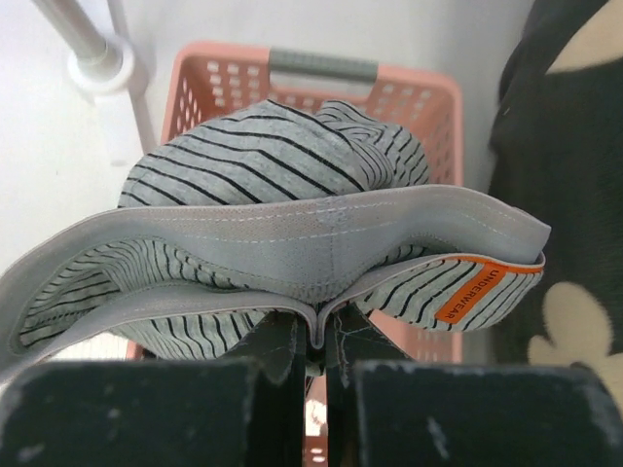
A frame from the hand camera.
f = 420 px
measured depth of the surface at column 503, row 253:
13.2 centimeters
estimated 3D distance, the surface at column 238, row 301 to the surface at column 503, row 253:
8.4 centimeters
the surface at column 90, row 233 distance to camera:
11.4 centimeters
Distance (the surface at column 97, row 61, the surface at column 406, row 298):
32.2 centimeters
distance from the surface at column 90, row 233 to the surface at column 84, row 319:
3.4 centimeters
